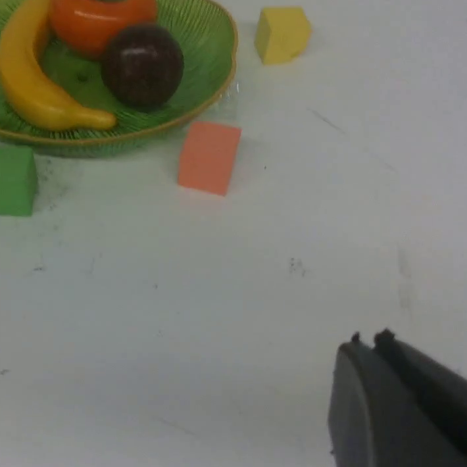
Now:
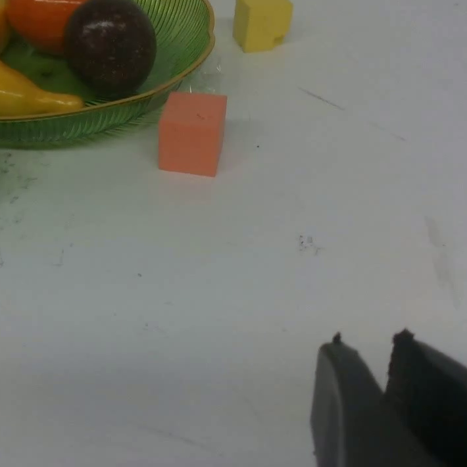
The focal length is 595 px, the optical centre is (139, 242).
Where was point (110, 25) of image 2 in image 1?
[144, 52]
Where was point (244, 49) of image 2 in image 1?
[263, 60]
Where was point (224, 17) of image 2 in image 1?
[247, 21]
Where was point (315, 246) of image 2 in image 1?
[303, 270]
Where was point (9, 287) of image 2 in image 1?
[50, 290]
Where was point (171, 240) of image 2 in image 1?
[184, 256]
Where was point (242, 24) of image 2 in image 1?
[263, 38]
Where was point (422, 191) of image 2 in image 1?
[401, 223]
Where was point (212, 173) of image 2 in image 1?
[223, 192]
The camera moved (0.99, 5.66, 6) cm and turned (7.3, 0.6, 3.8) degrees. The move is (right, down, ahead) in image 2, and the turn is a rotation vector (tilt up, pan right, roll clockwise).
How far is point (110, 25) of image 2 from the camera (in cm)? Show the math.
Match in image 1: (144, 52)
Lens distortion: small
With the camera's turn undone = (144, 52) rotated by (-7.3, -0.6, -3.8) degrees = (128, 133)
Disparity in y = 133 - 25 = 108 px
Pixels from centre = 133 - 242 = -109 px
Depth = (focal length · move down - pixels from centre · move ahead) / disparity = (595 · 5.66 - (-109) · 6) / 108 = (3367.7 - (-654)) / 108 = 4021.7 / 108 = 37.2 cm
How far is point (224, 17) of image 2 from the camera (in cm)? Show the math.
Match in image 1: (247, 21)
Lens distortion: small
With the camera's turn undone = (247, 21) rotated by (-7.3, -0.6, -3.8) degrees = (225, 98)
Disparity in y = 98 - 17 = 81 px
Pixels from centre = 98 - 242 = -144 px
Depth = (focal length · move down - pixels from centre · move ahead) / disparity = (595 · 5.66 - (-144) · 6) / 81 = (3367.7 - (-864)) / 81 = 4231.7 / 81 = 52.2 cm
